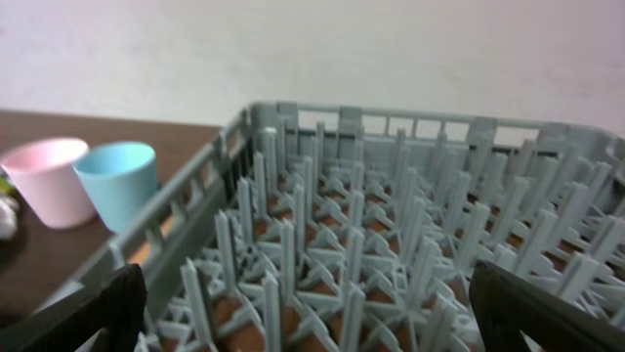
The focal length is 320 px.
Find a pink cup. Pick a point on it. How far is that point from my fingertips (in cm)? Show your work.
Where the fingertips would meet: pixel (308, 290), depth ≈ 9.5 cm
Pink cup: pixel (40, 156), depth ≈ 35.5 cm
Forward = object depth - fingertip depth = 35.5 - 9.5 = 26.0 cm
Right of the fingertips ≈ -30.4 cm
Down from the fingertips ≈ -5.4 cm
Distance = √(forward² + right² + down²) = √(26.0² + (-30.4)² + (-5.4)²) = 40.4 cm
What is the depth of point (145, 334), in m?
0.23
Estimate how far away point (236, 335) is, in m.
0.25
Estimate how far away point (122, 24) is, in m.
0.57
